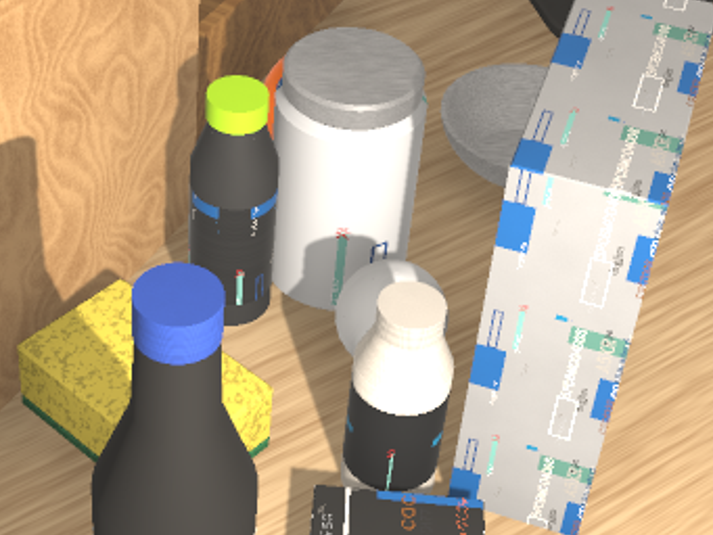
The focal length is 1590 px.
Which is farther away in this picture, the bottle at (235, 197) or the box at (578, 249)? The bottle.
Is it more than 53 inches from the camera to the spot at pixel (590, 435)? Nope.
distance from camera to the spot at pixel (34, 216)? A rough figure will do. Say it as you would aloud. Twenty-nine inches.
